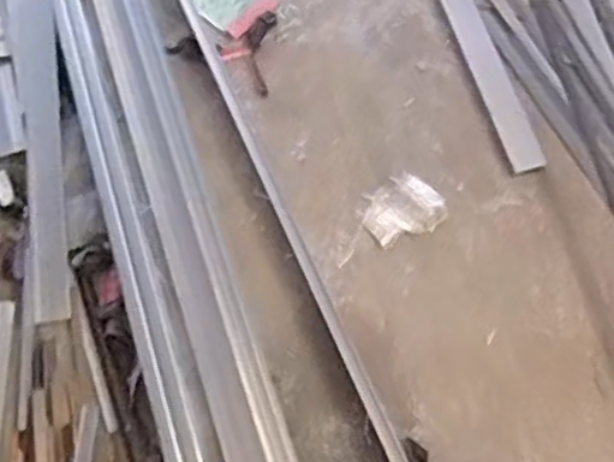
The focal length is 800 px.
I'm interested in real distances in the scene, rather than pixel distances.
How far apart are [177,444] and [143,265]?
309 mm

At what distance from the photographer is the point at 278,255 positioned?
4.685 ft

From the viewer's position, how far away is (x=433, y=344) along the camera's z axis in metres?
1.385

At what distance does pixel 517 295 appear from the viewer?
4.597 ft

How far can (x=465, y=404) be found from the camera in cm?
134.9

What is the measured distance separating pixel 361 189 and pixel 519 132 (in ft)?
1.031

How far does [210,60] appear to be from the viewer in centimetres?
154.9

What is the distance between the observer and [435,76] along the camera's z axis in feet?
5.126

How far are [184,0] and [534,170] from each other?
0.767m

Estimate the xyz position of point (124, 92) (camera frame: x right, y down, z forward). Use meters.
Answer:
(-0.358, -0.272, 1.550)

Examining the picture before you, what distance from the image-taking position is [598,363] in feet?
4.451

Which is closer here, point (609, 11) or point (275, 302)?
point (275, 302)

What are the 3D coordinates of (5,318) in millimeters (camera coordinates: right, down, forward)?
(-524, 151, 1381)

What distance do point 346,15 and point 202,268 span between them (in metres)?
0.623

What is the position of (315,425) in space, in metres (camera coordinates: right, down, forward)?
(0.013, 0.314, 1.309)

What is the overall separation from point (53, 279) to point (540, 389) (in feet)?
2.807

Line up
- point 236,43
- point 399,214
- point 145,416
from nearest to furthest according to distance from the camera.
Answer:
1. point 145,416
2. point 399,214
3. point 236,43

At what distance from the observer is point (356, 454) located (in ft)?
4.254

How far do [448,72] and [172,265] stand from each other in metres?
0.654

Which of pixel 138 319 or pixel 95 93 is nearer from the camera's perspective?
pixel 138 319

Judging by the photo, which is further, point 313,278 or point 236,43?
point 236,43

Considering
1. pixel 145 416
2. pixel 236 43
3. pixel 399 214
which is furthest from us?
pixel 236 43

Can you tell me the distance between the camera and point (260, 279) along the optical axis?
1.394m
